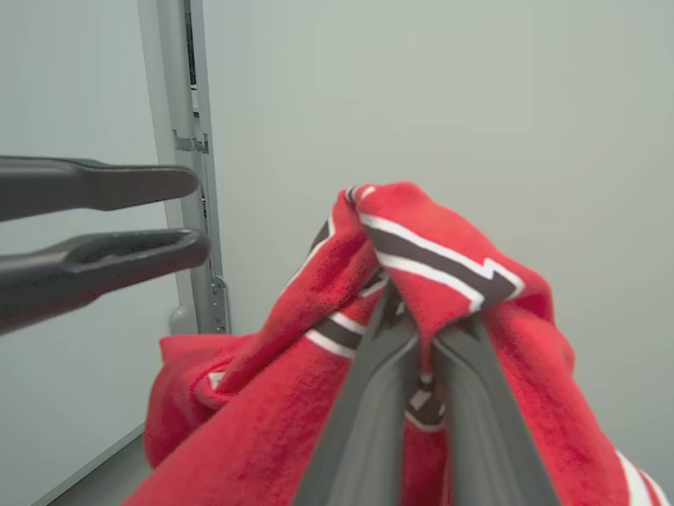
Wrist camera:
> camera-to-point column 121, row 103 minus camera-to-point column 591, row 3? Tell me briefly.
Point column 121, row 103 is 18.6 cm farther back.
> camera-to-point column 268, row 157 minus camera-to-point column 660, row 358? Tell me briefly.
Point column 268, row 157 is 22.1 cm farther back.
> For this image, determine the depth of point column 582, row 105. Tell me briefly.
Its depth is about 45.7 cm.
